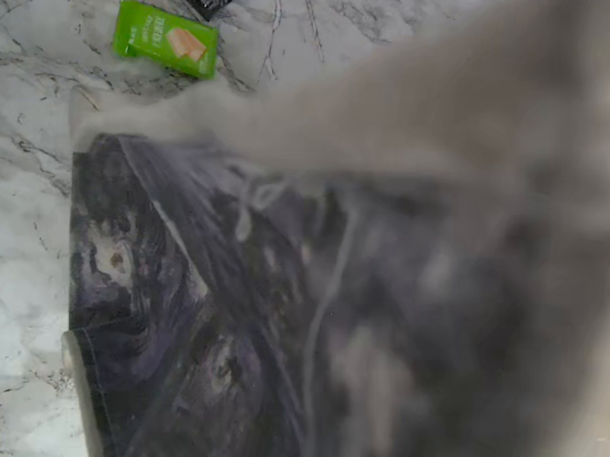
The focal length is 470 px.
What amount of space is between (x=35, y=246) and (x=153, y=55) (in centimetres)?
16.6

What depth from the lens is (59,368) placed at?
0.330m

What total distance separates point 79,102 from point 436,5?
0.379 meters

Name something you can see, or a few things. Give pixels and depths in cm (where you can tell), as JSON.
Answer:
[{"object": "green packet", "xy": [167, 39], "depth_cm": 38.9}, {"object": "dark printed outer panel", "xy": [215, 318]}]

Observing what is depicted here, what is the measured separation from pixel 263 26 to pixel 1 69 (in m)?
0.216

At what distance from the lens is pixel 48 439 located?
32.0 centimetres

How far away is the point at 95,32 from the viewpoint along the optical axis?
1.270 feet

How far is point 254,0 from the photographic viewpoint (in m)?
0.442

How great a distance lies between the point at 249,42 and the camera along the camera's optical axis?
1.416 ft

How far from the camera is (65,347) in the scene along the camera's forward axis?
33.3 cm

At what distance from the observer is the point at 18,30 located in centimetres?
36.8

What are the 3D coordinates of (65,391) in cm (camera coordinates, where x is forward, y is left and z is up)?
(32.9, 16.6, -10.7)

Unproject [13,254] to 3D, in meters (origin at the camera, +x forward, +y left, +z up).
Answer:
(0.336, 0.206, -0.018)

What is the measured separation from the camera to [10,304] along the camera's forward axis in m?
0.329
